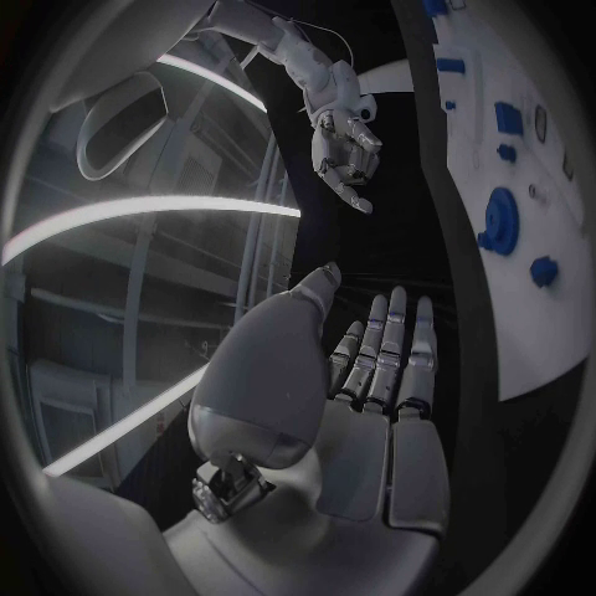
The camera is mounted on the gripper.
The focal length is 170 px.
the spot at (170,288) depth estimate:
174.6 cm
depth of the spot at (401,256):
101.6 cm
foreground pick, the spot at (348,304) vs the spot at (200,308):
The spot at (348,304)
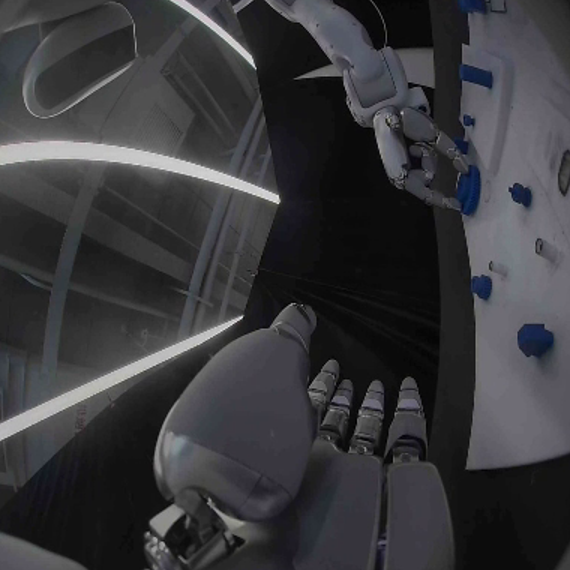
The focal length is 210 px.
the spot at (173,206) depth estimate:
199.5 cm
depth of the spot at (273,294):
142.7 cm
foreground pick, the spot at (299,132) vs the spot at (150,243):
The spot at (299,132)
